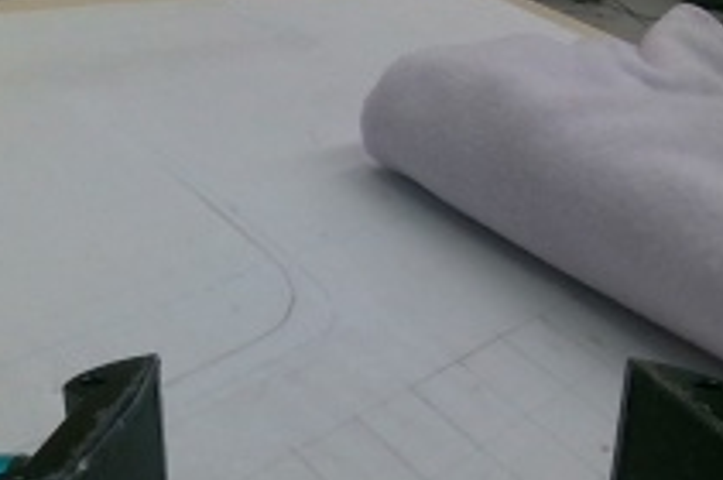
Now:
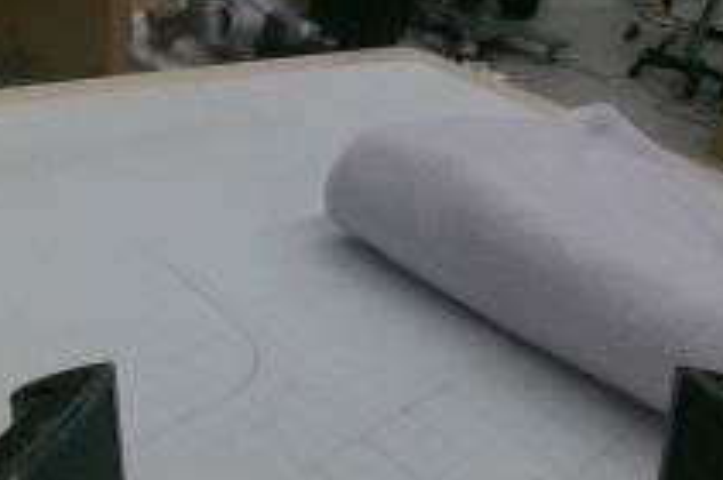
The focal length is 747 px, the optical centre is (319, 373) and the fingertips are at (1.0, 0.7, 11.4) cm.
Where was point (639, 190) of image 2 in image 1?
[717, 124]
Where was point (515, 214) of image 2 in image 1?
[573, 146]
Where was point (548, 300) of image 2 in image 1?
[619, 242]
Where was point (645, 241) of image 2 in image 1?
out of view
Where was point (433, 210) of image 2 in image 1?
[481, 143]
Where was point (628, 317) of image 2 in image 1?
[711, 264]
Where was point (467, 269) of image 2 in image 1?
[521, 209]
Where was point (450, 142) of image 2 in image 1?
[503, 63]
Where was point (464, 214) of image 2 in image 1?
[515, 147]
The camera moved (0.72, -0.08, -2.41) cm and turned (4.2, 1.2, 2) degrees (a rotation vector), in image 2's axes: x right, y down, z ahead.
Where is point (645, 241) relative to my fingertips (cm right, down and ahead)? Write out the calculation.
In image 1: out of view, so can't triangulate
Depth ≈ 26.3 cm
Right of the camera = (x - centre x) × depth / focal length = (645 - 319) × 26.3 / 747 = 11.5 cm
Down from the camera = (y - centre y) × depth / focal length = (241 - 373) × 26.3 / 747 = -4.6 cm
From the fingertips = (right, down, depth) - fingertips = (11.5, -4.6, 26.3) - (1.0, 0.7, 11.4) = (10.5, -5.3, 14.9) cm
Between the fingers? no
